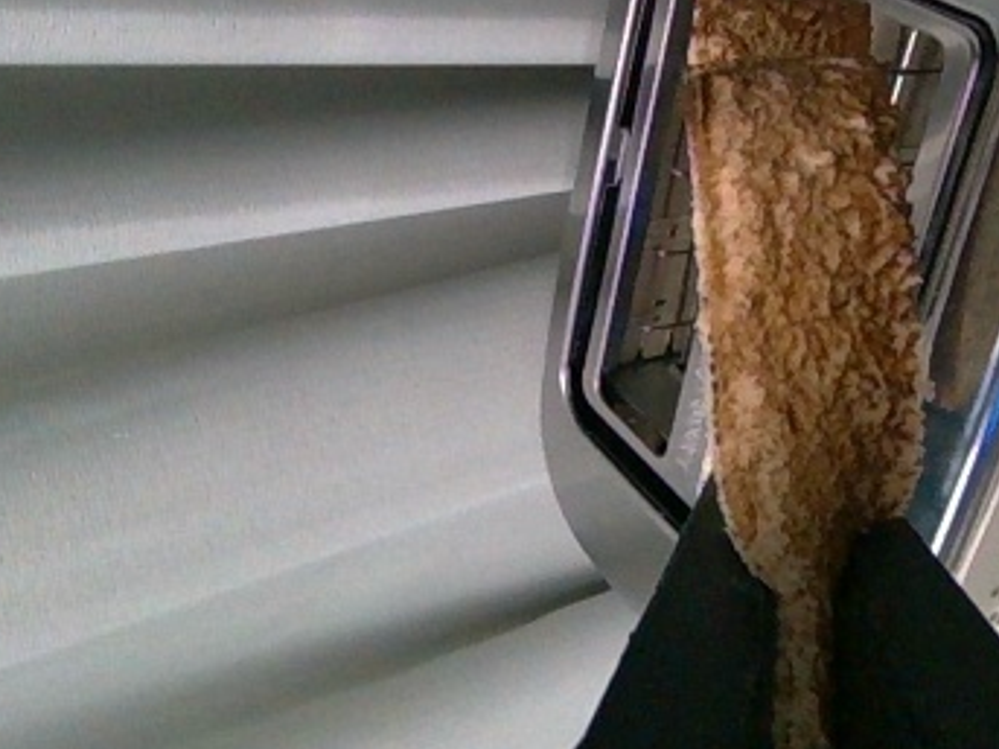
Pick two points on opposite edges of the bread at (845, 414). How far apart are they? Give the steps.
Real size ≈ 1.5 cm
Edge pixels: (714, 426), (920, 408)
Size in pixels = √((920 - 714)² + (426 - 408)²) = 207 px
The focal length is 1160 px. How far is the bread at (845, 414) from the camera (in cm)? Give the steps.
Distance = focal length × real size / size in pixels = 1160 × 1.5 / 207 = 8.4 cm
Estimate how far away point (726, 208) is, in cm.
8.5
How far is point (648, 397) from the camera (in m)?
0.34
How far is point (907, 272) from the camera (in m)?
0.08
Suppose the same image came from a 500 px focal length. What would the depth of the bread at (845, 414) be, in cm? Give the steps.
Distance = focal length × real size / size in pixels = 500 × 1.5 / 207 = 3.6 cm
